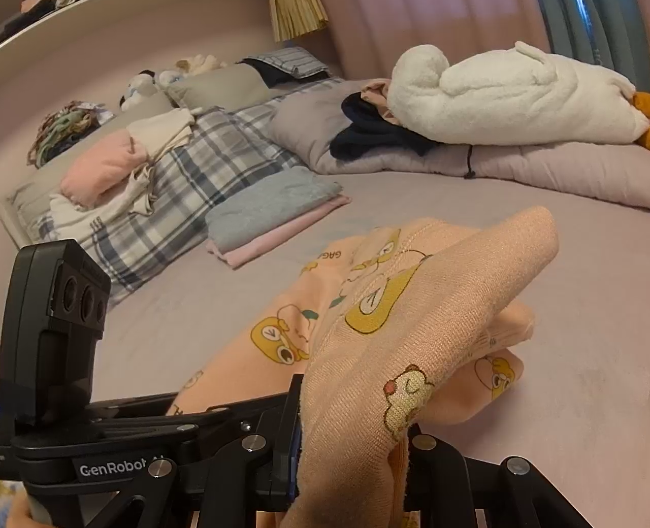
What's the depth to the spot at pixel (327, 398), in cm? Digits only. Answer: 7.0
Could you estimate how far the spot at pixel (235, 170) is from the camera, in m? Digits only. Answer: 0.720
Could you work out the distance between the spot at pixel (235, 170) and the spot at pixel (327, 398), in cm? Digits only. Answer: 73.3
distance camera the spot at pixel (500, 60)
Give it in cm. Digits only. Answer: 39.5
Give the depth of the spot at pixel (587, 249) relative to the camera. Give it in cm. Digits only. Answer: 27.8
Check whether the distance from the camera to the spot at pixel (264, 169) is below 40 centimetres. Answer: No.
